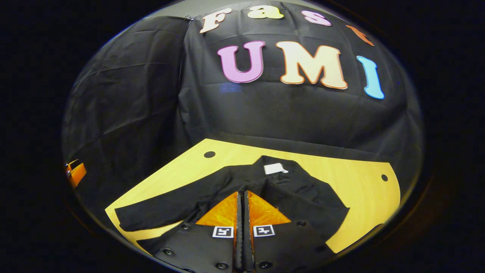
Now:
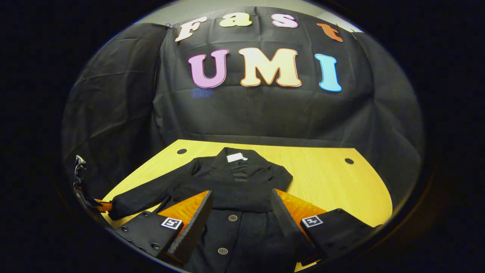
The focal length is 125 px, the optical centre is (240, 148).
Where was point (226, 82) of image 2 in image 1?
[262, 77]
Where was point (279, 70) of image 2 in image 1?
[323, 68]
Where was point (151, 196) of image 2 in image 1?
[173, 211]
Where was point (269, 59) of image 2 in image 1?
[312, 55]
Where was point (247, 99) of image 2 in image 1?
[287, 99]
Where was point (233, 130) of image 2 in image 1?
[269, 132]
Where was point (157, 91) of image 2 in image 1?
[183, 84]
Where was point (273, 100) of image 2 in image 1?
[317, 102]
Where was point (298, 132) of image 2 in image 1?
[337, 139]
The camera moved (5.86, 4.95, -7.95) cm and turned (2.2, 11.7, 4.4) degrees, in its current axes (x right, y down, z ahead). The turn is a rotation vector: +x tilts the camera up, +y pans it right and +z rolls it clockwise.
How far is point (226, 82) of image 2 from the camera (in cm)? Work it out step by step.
Match in image 1: (262, 77)
Lens distortion: too large to triangulate
Depth by eye ≈ 66.6 cm
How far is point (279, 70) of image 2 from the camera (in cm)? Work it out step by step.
Match in image 1: (323, 68)
Lens distortion: too large to triangulate
Depth by eye ≈ 56.9 cm
